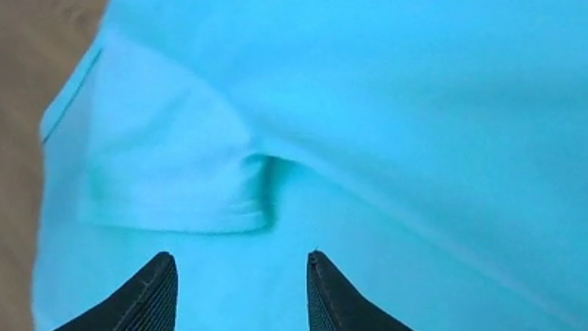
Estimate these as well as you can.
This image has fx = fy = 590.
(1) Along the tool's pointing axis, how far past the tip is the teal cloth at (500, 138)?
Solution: 78 millimeters
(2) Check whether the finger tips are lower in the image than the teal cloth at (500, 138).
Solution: Yes
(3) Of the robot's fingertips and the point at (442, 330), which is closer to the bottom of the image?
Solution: The point at (442, 330)
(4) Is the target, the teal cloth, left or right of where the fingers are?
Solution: Right
